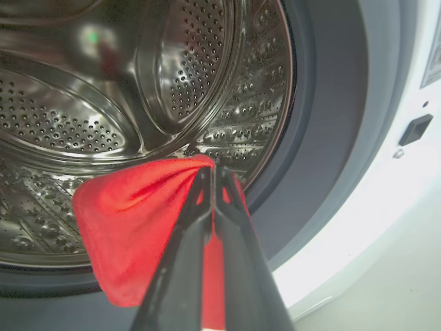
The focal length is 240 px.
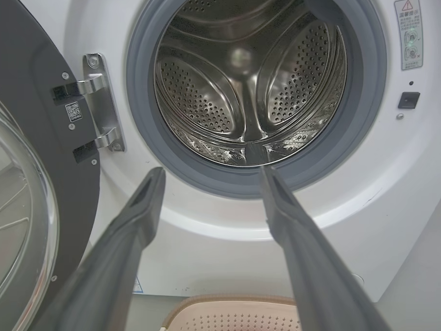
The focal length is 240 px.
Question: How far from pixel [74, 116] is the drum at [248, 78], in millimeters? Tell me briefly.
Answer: From the drum at [248, 78] to pixel [74, 116] it is 508 millimetres.

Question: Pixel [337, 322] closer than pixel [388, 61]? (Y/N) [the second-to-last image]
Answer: N

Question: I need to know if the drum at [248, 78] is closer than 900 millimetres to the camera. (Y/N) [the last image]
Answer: Y

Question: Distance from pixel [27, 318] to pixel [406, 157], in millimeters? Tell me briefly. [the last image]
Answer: The 3D distance between pixel [406, 157] and pixel [27, 318] comes to 486 millimetres.

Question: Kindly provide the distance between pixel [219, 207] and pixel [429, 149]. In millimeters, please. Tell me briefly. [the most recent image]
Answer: The straight-line distance between pixel [219, 207] and pixel [429, 149] is 329 millimetres.

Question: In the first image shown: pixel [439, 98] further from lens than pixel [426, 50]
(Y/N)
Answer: Y

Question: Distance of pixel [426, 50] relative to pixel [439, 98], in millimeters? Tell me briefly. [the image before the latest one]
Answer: Pixel [426, 50] lies at a distance from pixel [439, 98] of about 58 millimetres.

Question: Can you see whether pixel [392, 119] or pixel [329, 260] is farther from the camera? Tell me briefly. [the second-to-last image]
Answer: As for pixel [392, 119] and pixel [329, 260], the farther away is pixel [329, 260].

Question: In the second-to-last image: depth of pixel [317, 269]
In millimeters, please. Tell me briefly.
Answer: The distance between the lens and pixel [317, 269] is 293 millimetres.

